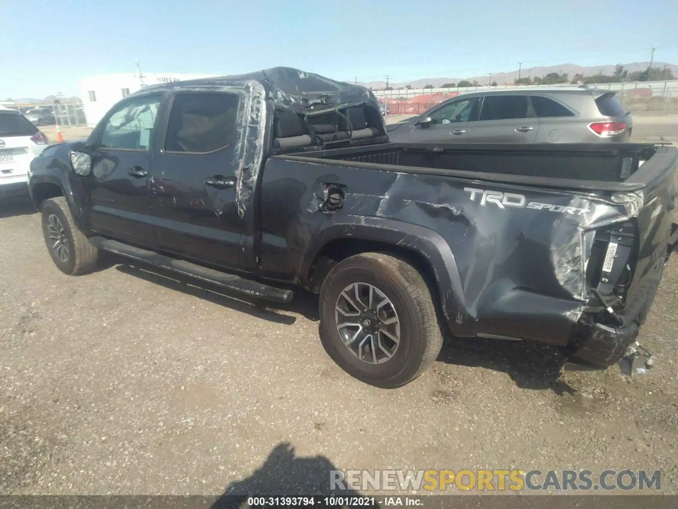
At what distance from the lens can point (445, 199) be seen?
2.44 meters

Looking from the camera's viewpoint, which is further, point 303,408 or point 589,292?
point 303,408

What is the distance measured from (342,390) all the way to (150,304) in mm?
2238

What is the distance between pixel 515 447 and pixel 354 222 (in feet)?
4.96

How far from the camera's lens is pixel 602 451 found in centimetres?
240

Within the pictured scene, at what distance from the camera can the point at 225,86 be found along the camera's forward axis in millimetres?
3494

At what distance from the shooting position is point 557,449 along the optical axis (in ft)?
7.94

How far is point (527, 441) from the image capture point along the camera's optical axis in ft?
8.15

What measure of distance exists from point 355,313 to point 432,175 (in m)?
1.02

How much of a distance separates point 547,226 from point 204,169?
8.00ft

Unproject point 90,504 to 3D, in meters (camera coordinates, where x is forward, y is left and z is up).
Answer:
(2.18, 1.18, -1.18)

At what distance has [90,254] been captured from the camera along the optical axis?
4832mm

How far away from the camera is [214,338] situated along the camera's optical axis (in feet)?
11.8

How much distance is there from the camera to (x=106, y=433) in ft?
8.61

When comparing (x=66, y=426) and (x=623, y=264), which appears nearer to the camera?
(x=623, y=264)

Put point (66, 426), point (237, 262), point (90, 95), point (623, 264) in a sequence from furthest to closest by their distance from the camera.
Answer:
point (90, 95)
point (237, 262)
point (66, 426)
point (623, 264)

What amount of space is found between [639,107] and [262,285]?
1435 inches

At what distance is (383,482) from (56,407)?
207cm

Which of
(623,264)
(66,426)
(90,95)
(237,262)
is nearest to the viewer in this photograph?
(623,264)

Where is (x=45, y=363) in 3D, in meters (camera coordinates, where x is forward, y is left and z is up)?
(3.34, 2.13, -0.79)

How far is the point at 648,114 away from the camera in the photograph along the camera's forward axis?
27.2 metres

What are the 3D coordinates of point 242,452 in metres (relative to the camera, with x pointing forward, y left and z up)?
(2.47, 0.52, -1.06)

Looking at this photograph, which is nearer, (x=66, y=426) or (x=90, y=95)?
(x=66, y=426)
